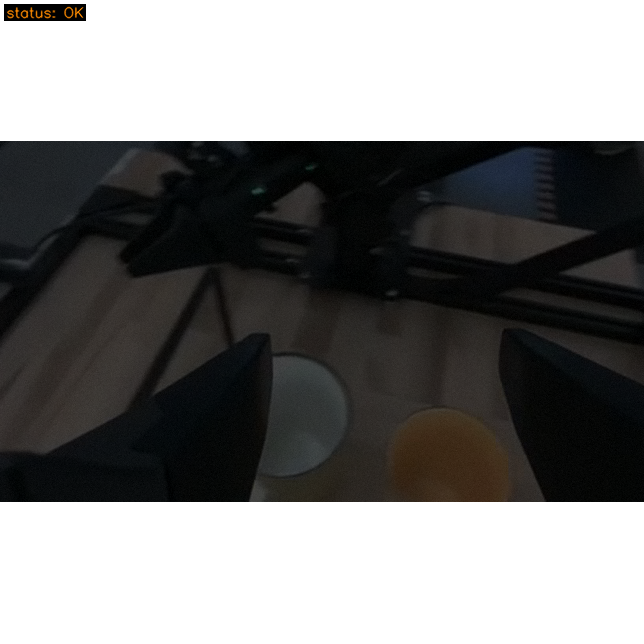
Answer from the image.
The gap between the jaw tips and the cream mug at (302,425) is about 0.26 meters.
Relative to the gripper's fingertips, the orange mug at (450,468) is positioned 0.07 meters right, 0.20 meters down and 0.19 meters forward.
